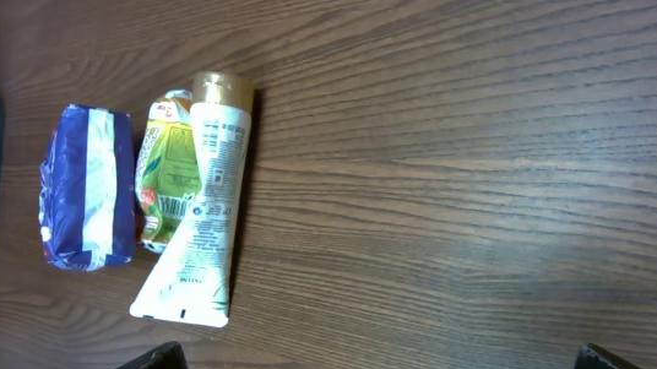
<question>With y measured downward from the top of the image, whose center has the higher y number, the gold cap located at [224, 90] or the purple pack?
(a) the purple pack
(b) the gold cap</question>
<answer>(a) the purple pack</answer>
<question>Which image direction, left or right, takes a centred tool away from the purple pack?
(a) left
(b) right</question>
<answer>(b) right</answer>
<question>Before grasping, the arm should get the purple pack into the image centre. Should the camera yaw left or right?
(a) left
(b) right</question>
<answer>(a) left</answer>
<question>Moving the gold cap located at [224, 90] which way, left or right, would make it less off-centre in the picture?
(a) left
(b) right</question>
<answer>(b) right</answer>
